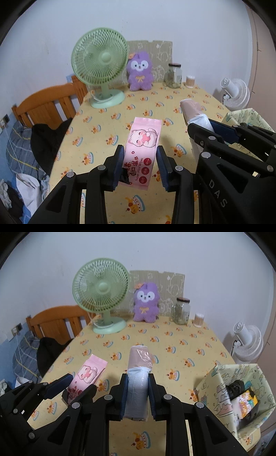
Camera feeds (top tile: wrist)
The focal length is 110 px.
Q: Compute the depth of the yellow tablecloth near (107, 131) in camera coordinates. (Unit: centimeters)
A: Close to 32.1 centimeters.
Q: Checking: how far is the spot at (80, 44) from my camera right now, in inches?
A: 8.8 inches, roughly.
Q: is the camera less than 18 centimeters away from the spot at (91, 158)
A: No.
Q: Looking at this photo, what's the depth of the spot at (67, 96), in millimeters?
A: About 576 millimeters from the camera.
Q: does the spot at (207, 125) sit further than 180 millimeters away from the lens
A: No.
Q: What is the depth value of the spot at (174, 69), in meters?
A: Looks like 0.499 meters.
